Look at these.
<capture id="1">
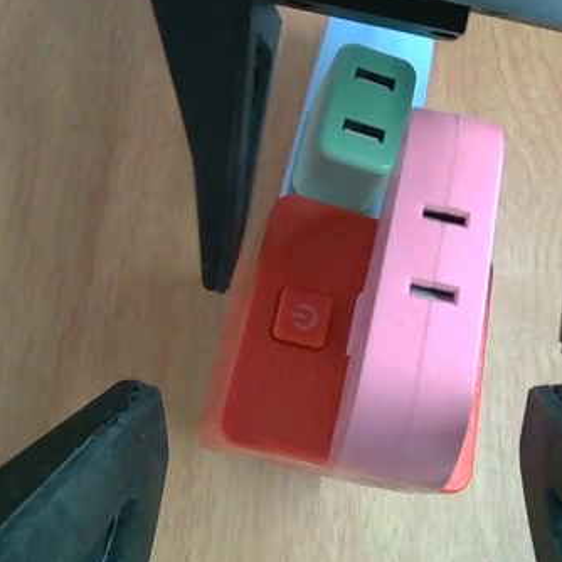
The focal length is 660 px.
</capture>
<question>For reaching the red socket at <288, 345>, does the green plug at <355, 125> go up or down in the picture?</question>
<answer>down</answer>
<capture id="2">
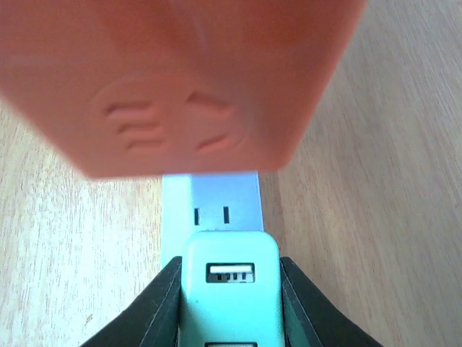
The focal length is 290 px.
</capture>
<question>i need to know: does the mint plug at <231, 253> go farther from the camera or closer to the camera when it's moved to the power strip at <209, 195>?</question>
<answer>farther</answer>
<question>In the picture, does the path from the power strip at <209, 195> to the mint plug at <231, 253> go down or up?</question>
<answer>down</answer>
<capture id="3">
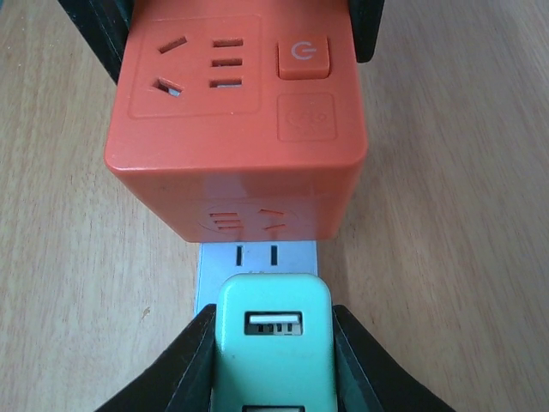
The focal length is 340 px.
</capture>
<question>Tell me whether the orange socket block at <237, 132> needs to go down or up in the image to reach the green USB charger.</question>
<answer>down</answer>
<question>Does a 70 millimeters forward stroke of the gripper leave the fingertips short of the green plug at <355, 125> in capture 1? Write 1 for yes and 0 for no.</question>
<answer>1</answer>
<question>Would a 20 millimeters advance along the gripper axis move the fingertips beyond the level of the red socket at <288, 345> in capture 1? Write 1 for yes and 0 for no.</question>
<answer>0</answer>
